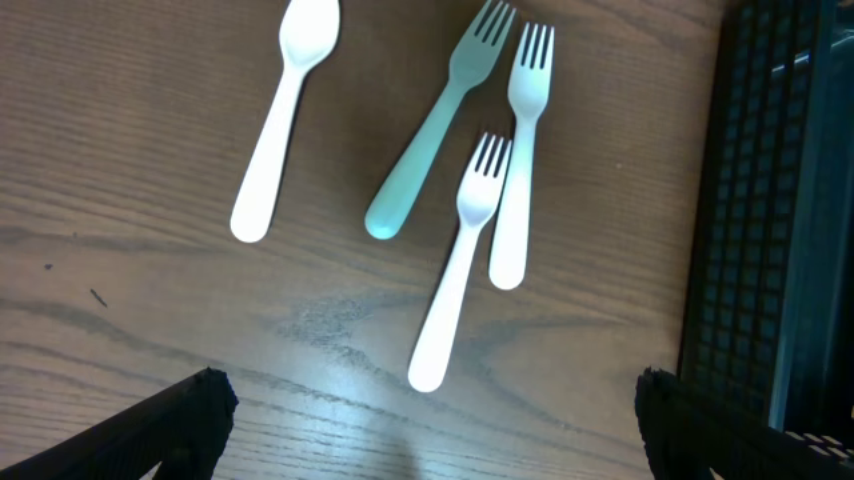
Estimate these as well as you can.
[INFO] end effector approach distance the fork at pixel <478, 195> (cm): 18.1
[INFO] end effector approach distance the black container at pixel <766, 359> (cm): 9.1
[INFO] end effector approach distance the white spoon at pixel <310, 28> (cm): 21.6
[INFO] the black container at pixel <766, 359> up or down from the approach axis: down
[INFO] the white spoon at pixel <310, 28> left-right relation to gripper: left
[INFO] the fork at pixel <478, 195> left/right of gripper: right
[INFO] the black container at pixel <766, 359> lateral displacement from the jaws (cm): 16.3 to the right
